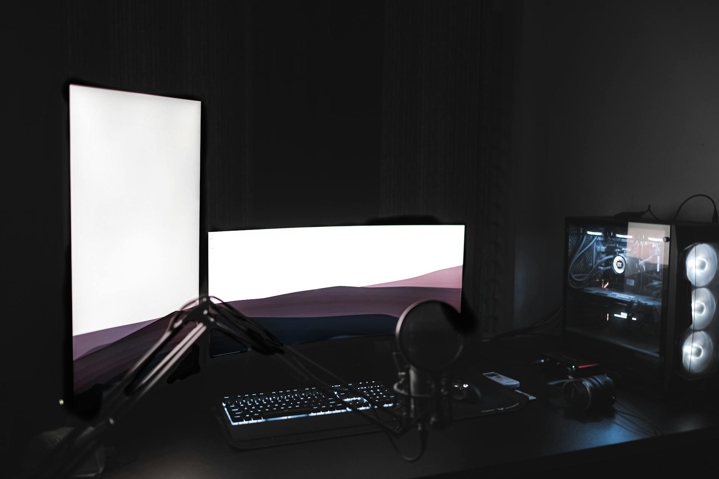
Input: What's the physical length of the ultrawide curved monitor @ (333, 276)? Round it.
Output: That's around 0.8 meters.
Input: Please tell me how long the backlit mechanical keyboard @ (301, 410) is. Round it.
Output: Looks like 0.4 meters.
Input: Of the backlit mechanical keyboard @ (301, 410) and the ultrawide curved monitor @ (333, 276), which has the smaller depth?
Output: Closer: the backlit mechanical keyboard
